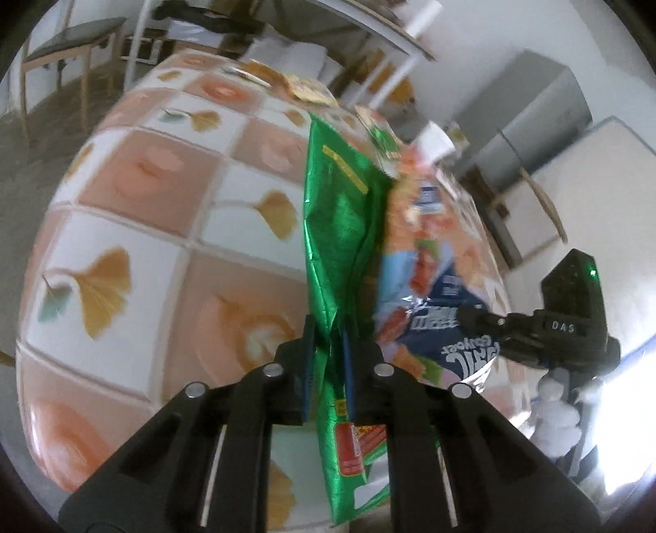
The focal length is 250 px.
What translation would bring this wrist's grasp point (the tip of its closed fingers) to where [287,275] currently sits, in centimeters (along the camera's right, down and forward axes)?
(-2.9, -2.5, 4.2)

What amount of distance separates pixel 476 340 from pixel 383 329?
0.082 m

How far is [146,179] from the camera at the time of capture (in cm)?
14.3

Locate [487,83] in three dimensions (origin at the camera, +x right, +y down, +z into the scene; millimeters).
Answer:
(1371, -1547, 1456)

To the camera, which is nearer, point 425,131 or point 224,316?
point 224,316

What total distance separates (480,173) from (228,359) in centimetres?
163.5

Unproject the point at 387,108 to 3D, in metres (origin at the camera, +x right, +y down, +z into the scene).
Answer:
(0.367, -0.967, 1.364)

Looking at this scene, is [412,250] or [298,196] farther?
[298,196]

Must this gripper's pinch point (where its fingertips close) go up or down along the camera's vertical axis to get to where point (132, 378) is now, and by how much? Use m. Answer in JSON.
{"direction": "down", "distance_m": 0.023}

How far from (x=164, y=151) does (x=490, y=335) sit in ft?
0.995

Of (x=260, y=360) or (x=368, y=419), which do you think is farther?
(x=260, y=360)

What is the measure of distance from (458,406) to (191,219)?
0.175 meters

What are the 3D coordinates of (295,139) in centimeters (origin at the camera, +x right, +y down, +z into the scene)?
(-4.1, -14.6, 27.5)

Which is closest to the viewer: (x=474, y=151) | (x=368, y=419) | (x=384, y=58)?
(x=368, y=419)

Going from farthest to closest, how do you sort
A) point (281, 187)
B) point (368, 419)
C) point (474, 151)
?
point (474, 151), point (281, 187), point (368, 419)

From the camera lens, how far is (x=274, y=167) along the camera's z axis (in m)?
0.227

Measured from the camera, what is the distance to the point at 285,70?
104.2 centimetres

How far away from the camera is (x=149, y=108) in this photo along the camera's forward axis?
0.174 m

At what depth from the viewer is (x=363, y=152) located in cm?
35.8

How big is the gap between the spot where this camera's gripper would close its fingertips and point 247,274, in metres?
0.064

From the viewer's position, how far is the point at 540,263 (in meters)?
1.150

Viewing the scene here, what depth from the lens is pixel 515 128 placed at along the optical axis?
1239 millimetres

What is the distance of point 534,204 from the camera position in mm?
1304

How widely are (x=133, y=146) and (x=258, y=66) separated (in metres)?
0.298

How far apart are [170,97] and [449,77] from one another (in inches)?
87.95

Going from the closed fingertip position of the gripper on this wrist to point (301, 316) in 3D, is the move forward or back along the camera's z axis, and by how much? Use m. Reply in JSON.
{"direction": "forward", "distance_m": 0.031}

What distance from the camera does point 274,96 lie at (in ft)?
1.035
